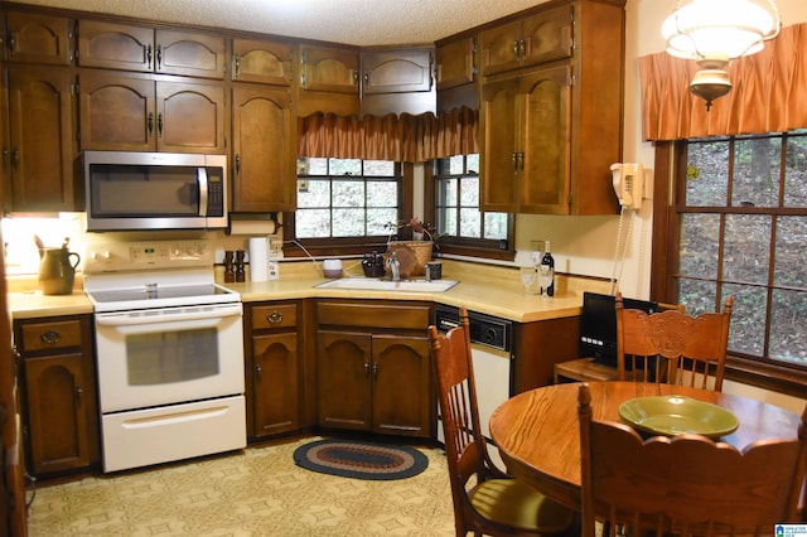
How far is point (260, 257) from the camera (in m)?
4.10
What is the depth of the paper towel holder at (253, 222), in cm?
414.5
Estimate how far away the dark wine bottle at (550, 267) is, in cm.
351.8
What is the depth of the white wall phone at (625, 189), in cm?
311.9
